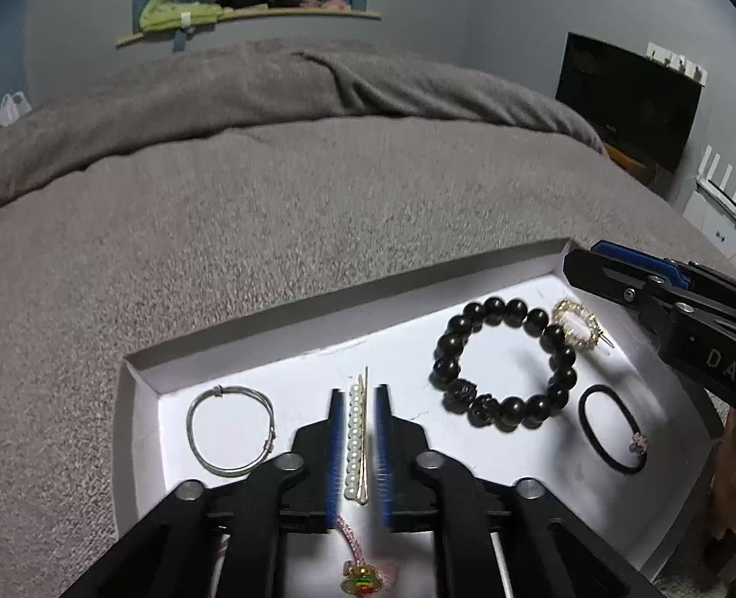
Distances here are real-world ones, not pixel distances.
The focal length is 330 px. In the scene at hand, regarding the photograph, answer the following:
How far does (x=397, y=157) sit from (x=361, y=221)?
16.1 cm

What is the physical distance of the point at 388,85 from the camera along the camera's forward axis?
496 mm

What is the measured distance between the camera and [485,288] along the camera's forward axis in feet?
0.655

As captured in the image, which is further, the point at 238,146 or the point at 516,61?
the point at 516,61

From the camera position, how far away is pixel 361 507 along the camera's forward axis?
11.6 centimetres

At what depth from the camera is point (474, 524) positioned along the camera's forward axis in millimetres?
52

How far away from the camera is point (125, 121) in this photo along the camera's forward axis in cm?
37.3

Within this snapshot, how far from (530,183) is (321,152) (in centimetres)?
26.6

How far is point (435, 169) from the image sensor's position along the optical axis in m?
0.353

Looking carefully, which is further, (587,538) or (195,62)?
(195,62)

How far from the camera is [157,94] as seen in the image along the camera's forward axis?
391 millimetres

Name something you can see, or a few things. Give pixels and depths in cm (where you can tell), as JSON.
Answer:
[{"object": "black hair tie", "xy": [610, 429]}, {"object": "pink cord charm", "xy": [361, 578]}, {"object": "pearl hair pin", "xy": [356, 440], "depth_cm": 13.7}, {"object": "gold brooch", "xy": [581, 326], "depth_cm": 18.8}, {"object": "wire bangle", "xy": [231, 429]}, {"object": "shallow white tray", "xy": [308, 318], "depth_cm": 15.7}]

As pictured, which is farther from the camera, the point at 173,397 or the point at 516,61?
the point at 516,61

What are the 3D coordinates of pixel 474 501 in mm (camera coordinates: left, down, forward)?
(-24, 44, 60)

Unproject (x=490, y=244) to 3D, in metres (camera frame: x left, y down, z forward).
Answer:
(-0.100, -0.045, 0.252)

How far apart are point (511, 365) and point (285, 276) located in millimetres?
150

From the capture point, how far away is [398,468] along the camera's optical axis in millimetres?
76

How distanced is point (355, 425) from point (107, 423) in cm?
13.4
